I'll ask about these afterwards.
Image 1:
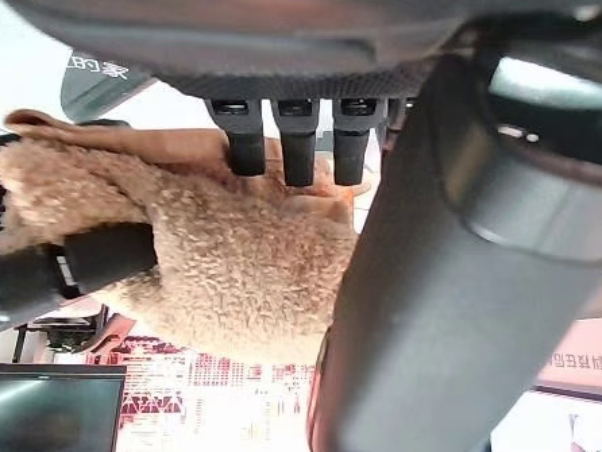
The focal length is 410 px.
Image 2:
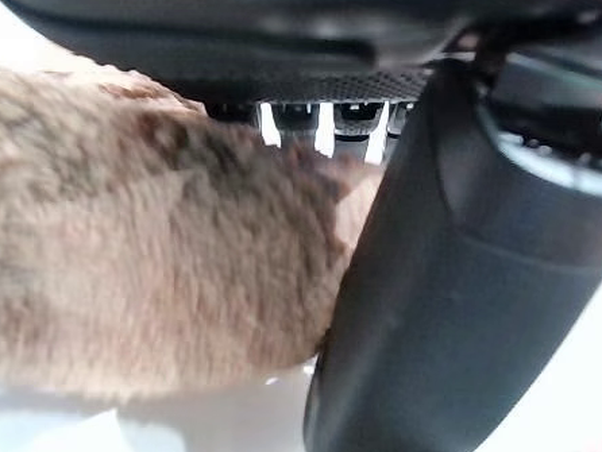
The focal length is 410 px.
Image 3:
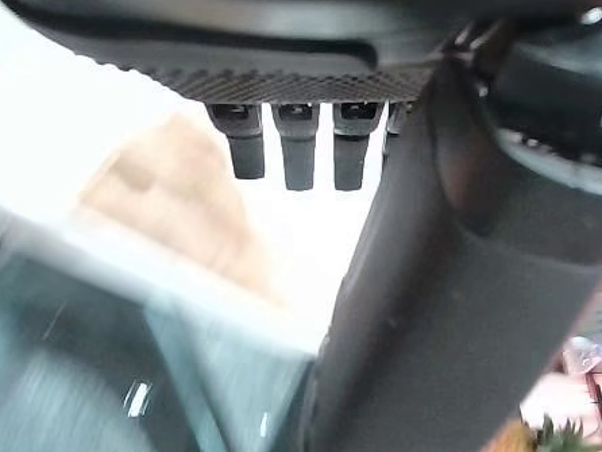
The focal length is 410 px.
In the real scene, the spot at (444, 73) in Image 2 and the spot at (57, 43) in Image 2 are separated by 6 cm, point to point.
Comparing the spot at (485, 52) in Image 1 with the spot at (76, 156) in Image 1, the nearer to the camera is the spot at (485, 52) in Image 1.
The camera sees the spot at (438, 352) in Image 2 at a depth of 8 cm.
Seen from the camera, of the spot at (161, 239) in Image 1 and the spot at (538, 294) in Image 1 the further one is the spot at (161, 239) in Image 1.
